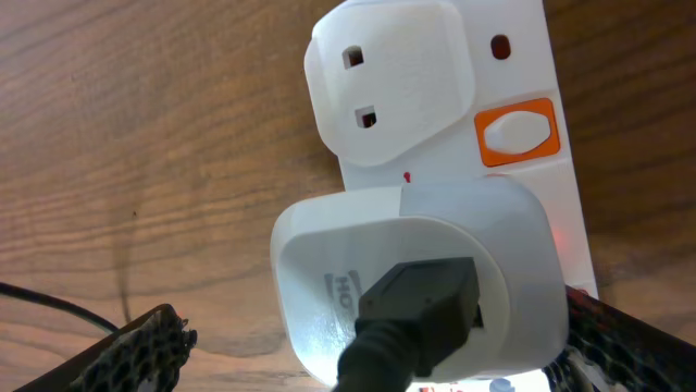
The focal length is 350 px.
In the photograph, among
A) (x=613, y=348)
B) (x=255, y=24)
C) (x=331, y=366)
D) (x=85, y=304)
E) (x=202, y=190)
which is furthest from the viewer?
(x=85, y=304)

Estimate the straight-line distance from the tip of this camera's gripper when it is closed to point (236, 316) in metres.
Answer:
0.092

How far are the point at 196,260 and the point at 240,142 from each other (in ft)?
0.211

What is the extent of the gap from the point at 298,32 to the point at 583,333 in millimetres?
133

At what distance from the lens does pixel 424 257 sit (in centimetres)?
7.2

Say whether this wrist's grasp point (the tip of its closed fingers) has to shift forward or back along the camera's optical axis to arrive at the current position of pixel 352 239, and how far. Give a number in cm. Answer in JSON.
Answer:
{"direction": "back", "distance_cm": 1.7}

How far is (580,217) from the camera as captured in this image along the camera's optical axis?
96 millimetres

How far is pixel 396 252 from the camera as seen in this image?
74mm

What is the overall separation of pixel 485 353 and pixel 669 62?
0.323ft

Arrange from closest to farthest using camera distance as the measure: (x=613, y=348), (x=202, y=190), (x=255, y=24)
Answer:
(x=613, y=348)
(x=255, y=24)
(x=202, y=190)

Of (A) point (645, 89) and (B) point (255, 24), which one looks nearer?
(A) point (645, 89)

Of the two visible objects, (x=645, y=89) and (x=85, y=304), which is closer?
(x=645, y=89)

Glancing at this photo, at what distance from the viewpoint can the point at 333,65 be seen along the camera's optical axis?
105 millimetres

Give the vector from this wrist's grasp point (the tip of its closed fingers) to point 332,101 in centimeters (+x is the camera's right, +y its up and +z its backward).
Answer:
(-0.4, 6.3, -1.1)

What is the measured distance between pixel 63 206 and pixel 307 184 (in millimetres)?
162

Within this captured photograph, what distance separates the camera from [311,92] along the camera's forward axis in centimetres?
10.7

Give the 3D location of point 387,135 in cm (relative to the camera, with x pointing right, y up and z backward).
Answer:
(1.2, 1.7, -10.2)

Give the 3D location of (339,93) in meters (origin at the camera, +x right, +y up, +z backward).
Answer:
(-0.001, 0.030, -0.105)

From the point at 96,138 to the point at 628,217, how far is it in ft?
0.777

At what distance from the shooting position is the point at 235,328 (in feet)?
0.553

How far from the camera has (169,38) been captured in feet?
0.528

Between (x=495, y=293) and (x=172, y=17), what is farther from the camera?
(x=172, y=17)

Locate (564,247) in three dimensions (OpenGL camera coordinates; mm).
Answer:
(61, -15, -96)

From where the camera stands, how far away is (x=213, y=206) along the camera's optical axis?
16.4cm

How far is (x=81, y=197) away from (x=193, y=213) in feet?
0.269

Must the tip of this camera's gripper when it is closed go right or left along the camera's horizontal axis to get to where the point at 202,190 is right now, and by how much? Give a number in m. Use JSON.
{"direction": "left", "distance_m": 0.066}

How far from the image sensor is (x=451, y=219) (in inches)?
2.82
